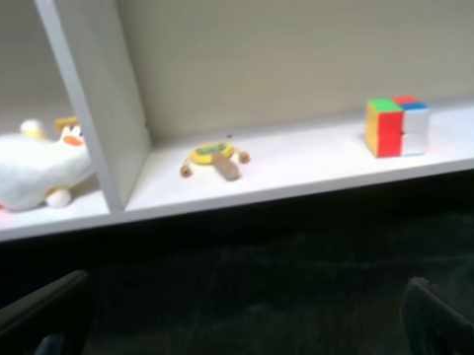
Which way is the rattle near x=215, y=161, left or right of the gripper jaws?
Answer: The rattle near x=215, y=161? left.
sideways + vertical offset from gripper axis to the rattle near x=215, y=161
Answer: Go 4.1 centimetres to the left and 7.6 centimetres down.
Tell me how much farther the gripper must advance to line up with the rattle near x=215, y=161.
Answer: About 24.9 centimetres along the axis.
